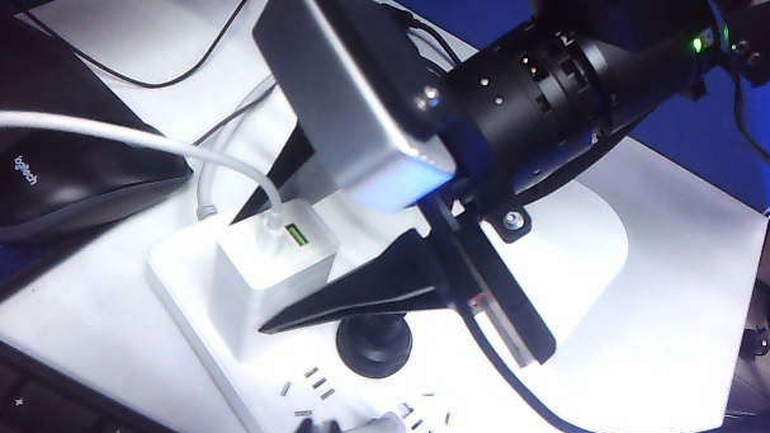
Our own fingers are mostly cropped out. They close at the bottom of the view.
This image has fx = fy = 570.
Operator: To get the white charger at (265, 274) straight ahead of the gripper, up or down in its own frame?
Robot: In the tool frame, the vertical direction toward the white charger at (265, 274) is down.
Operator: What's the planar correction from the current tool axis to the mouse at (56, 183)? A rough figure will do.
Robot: The alignment correction needed for the mouse at (56, 183) in the gripper frame is 0.16 metres left and 0.06 metres down.
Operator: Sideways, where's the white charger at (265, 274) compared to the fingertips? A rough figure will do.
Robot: Measured sideways from the fingers, the position of the white charger at (265, 274) is 0.03 metres left.
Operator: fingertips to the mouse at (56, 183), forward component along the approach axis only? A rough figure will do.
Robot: The along-axis distance from the fingertips to the mouse at (56, 183) works out to 0.19 metres.
